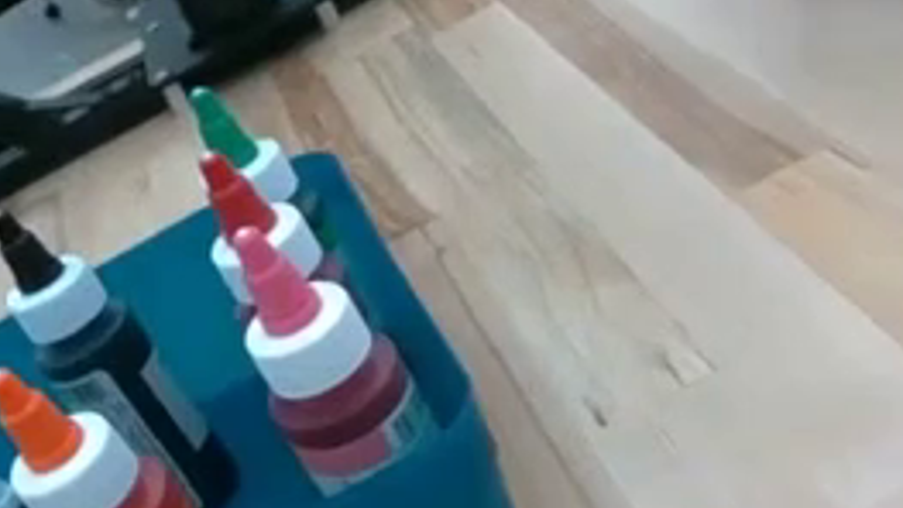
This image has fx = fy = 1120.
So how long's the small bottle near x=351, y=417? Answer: Approximately 0.061 m.
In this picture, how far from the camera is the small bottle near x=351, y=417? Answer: Approximately 0.257 m.
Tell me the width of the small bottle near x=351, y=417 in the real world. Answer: Approximately 0.026 m.
